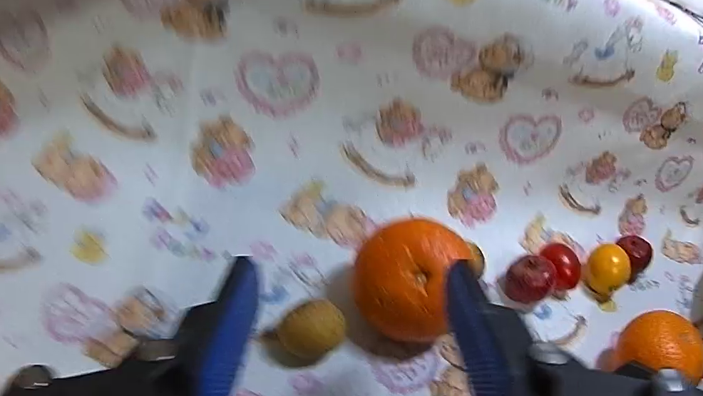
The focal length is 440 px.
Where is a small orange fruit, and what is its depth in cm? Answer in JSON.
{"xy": [403, 262], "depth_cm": 15.5}
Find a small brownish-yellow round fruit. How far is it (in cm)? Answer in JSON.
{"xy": [312, 330], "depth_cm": 14.5}
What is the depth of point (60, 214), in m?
0.171
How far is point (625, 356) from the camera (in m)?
0.154
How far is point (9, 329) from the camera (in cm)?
12.2
